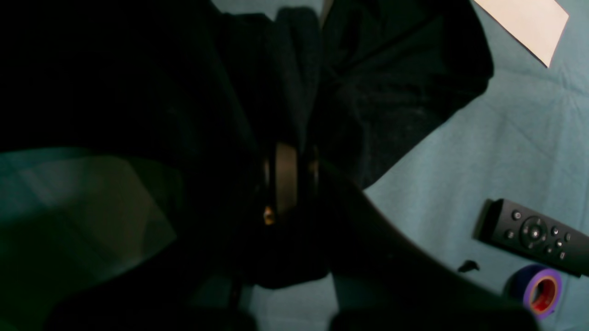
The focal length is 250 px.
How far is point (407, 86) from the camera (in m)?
0.208
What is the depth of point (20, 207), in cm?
16.4
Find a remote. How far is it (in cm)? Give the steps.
Pixel: (520, 230)
Edges: (532, 259), (547, 217)
Apparent size = √((547 - 532)² + (259 - 217)²) = 45 px
True size ≈ 4.1 cm
Distance from the camera = focal length · true size / apparent size = 250 · 4.1 / 45 = 22.8 cm
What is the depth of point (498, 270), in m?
0.240
